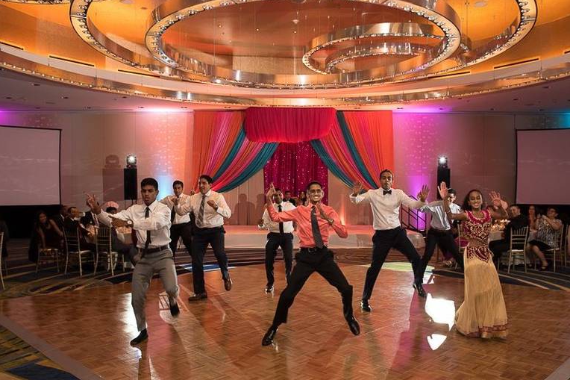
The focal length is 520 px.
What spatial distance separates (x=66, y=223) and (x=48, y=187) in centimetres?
645

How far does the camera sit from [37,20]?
32.5ft

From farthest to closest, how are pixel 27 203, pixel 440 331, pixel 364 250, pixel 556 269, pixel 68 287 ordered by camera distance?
pixel 27 203
pixel 364 250
pixel 556 269
pixel 68 287
pixel 440 331

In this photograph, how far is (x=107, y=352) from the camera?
14.3 feet

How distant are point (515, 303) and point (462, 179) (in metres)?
8.81

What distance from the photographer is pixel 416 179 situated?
47.7ft

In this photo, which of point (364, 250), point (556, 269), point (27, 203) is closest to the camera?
point (556, 269)

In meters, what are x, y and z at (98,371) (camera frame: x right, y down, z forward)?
(-1.40, 1.36, 3.89)

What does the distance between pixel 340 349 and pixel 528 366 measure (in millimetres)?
1463

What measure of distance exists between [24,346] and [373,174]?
34.5 feet

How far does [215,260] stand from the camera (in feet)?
32.0

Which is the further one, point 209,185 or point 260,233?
point 260,233

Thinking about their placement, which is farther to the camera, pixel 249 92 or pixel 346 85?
pixel 249 92

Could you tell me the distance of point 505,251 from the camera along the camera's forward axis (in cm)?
833

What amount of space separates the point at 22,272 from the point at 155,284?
2.82 meters

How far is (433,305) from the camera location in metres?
5.89

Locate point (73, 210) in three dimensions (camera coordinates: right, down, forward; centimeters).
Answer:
(-349, 34, 863)

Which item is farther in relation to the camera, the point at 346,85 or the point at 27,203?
the point at 27,203

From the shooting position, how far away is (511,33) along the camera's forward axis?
22.1 feet

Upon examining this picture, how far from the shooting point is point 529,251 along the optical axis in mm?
9014

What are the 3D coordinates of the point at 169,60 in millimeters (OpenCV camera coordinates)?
(-1738, -1948, 7906)

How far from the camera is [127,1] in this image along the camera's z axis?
29.8ft

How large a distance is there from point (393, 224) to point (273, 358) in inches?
88.1
